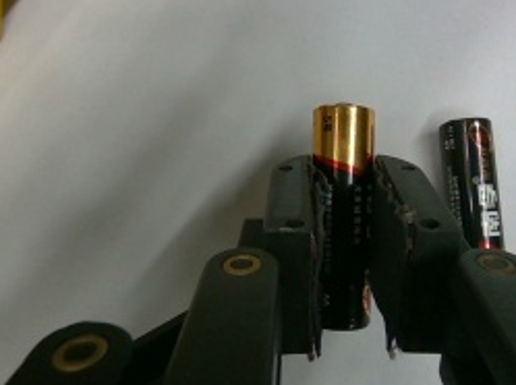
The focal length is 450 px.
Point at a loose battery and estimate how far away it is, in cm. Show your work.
Pixel: (471, 185)
Opposite edges: (446, 187), (495, 181)
Size in pixels = √((495 - 446)² + (187 - 181)²) = 49 px
Real size ≈ 1.2 cm
Distance = focal length × real size / size in pixels = 450 × 1.2 / 49 = 11.0 cm
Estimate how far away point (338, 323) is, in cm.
9.1
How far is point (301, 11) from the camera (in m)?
0.136
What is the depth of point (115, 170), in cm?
13.1
